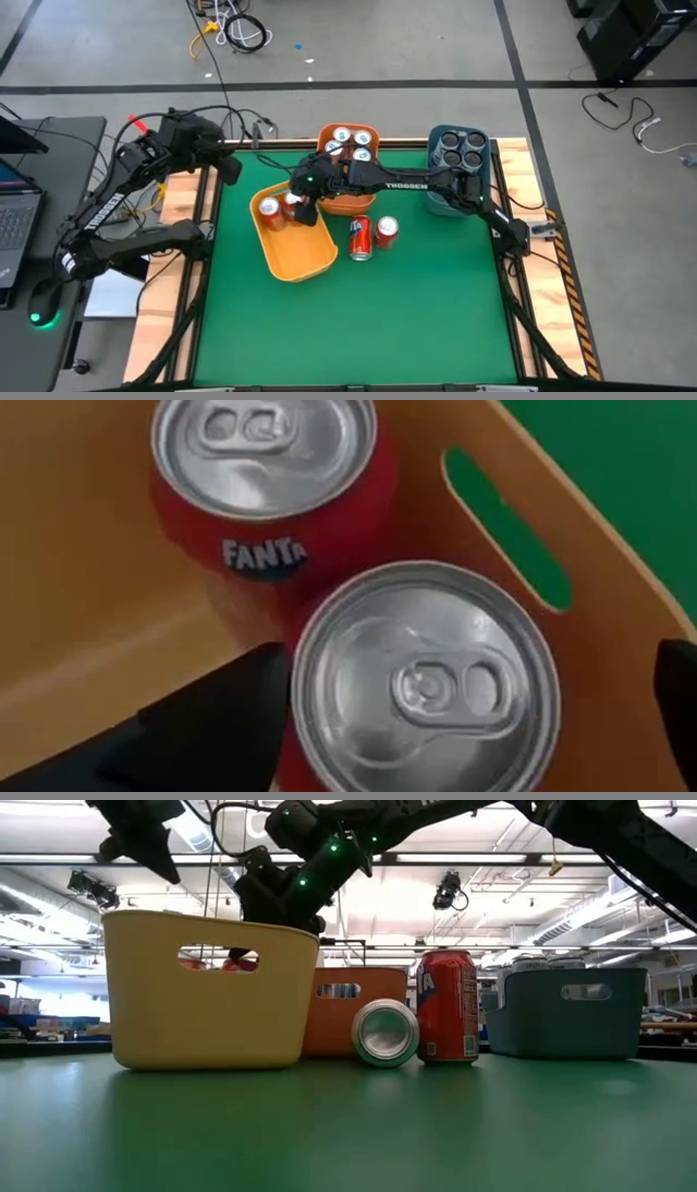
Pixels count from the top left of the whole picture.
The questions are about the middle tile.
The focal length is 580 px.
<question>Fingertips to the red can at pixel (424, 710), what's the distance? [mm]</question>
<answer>13</answer>
